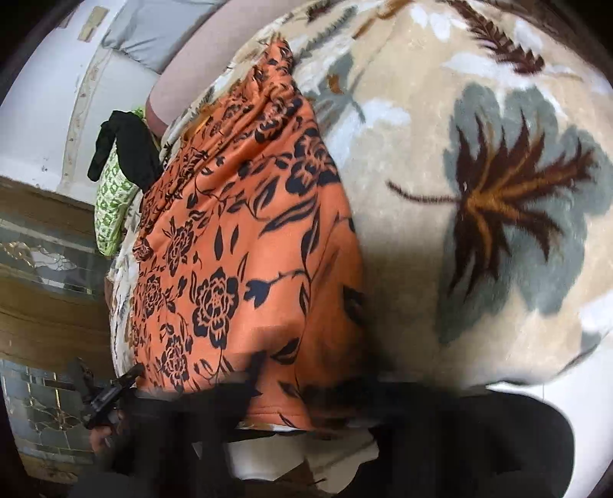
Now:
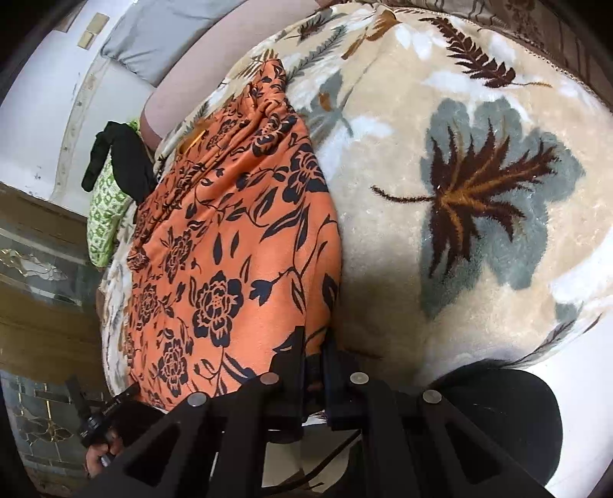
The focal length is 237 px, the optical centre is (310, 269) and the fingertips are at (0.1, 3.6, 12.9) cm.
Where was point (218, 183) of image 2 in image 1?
[218, 172]
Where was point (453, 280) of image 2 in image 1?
[475, 301]
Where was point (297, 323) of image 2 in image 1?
[296, 332]
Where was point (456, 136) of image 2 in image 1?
[485, 127]
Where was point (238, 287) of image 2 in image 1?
[235, 286]
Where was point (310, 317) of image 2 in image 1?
[313, 327]
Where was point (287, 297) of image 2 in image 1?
[290, 302]
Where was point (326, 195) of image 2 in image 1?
[338, 189]
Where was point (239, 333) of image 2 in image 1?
[235, 336]
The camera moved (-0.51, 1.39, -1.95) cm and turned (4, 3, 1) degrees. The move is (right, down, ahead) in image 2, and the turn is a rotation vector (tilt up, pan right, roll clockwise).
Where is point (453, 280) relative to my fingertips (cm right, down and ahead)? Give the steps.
Match in image 1: (475, 301)
Lens distortion: too large to triangulate
Depth by eye ≈ 11.2 cm
Right of the camera ≈ 7.8 cm
Down from the camera ≈ 0.6 cm
From the fingertips = (right, down, depth) - fingertips = (7.8, 0.6, 11.2) - (0.1, 3.6, 12.9) = (7.7, -3.0, -1.7) cm
Between the fingers? no
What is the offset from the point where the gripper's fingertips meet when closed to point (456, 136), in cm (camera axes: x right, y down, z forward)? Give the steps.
Match in image 1: (485, 127)
Lens distortion: too large to triangulate
Depth by eye ≈ 11.9 cm
Right of the camera ≈ 9.9 cm
Down from the camera ≈ -9.1 cm
From the fingertips = (right, down, depth) - fingertips = (9.9, -9.1, 11.9) - (0.1, 3.6, 12.9) = (9.8, -12.7, -1.0) cm
Between the fingers? no
